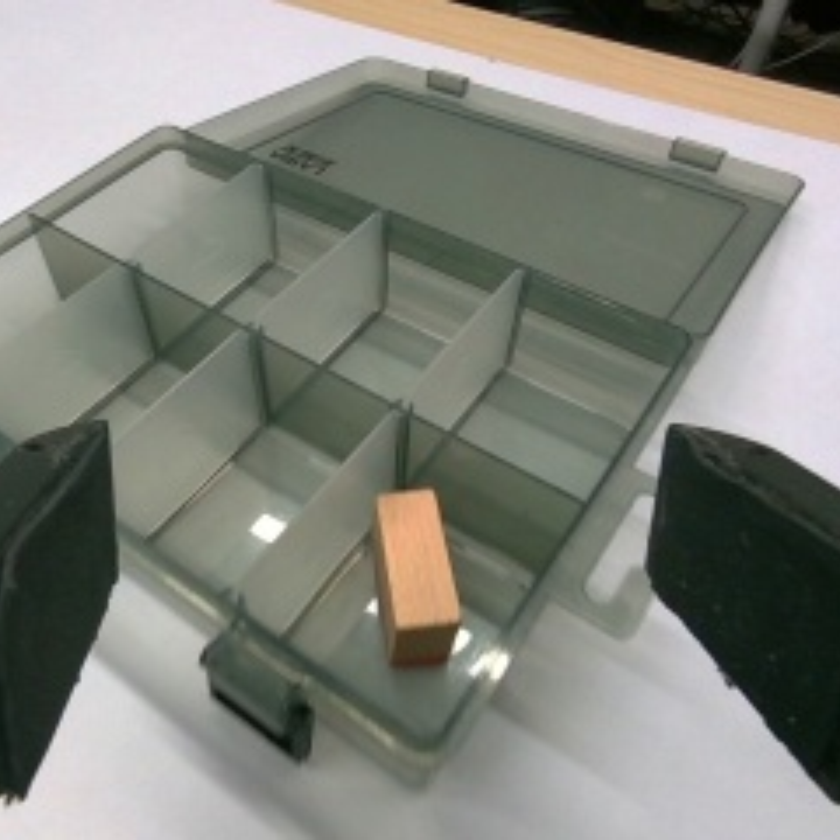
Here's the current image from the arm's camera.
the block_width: 1.7 cm.
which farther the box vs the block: The box.
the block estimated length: 4.1 cm.
